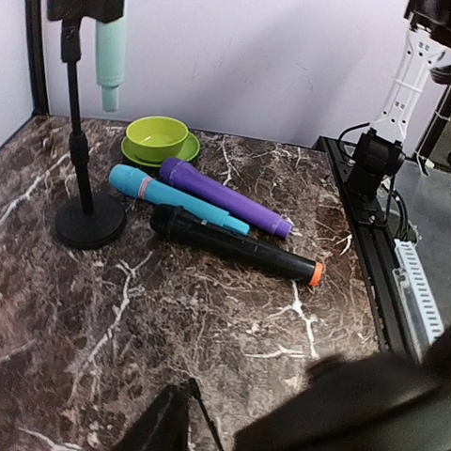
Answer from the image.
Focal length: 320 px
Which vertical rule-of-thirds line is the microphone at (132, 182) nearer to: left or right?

left

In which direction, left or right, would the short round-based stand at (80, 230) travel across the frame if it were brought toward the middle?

right

